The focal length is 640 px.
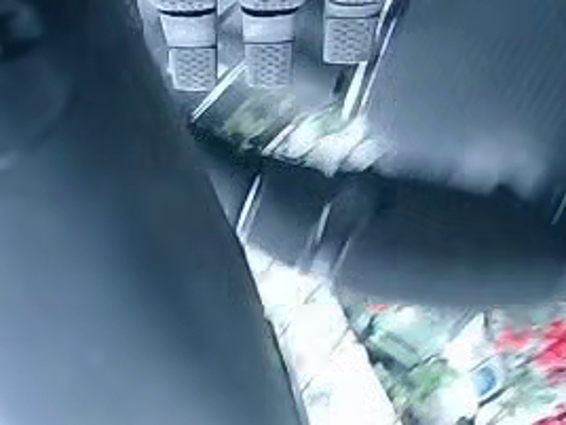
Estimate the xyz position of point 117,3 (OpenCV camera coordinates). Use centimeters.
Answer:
(-1.7, -2.2, 6.2)

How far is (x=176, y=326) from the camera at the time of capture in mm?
73

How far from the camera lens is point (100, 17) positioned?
0.191 feet

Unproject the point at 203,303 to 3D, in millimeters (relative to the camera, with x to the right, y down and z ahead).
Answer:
(-10, 11, 76)

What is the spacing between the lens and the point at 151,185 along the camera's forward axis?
2.61 inches

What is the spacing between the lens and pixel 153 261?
0.222 feet

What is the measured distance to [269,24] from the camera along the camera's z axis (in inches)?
5.71

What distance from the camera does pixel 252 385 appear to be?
0.090 metres

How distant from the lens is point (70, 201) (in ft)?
0.192

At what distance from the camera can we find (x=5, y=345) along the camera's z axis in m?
0.064

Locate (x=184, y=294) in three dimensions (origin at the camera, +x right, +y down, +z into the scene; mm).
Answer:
(-11, 9, 73)

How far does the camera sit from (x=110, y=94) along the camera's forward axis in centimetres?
6.0
